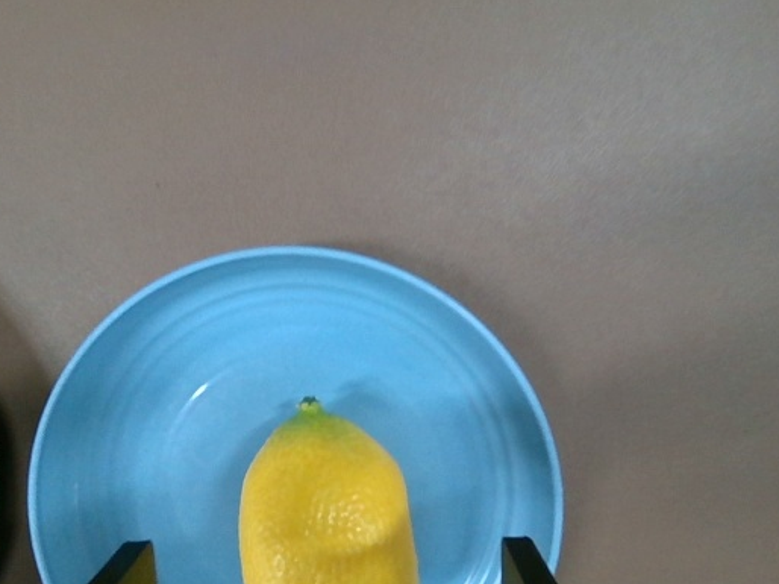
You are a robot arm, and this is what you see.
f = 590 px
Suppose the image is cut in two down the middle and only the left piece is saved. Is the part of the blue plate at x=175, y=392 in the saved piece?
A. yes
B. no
A
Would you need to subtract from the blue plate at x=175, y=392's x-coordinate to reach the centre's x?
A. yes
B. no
B
